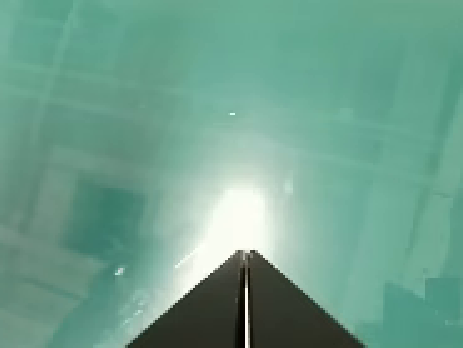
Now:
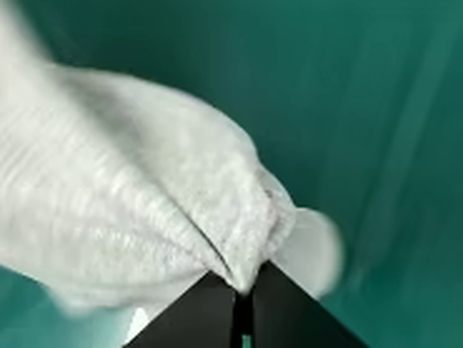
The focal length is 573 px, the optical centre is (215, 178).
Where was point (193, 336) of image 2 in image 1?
on the gripper
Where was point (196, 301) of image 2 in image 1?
on the gripper
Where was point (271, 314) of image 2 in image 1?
on the gripper
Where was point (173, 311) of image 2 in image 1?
on the gripper
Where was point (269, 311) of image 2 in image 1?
on the gripper
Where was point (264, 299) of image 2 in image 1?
on the gripper
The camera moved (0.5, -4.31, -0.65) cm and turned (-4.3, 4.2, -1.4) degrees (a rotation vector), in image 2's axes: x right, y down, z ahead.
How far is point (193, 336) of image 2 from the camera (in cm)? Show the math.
Match in image 1: it moves with the camera, so can't triangulate
Estimated depth ≈ 11.2 cm
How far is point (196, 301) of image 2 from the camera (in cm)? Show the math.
Match in image 1: it moves with the camera, so can't triangulate
Estimated depth ≈ 12.9 cm
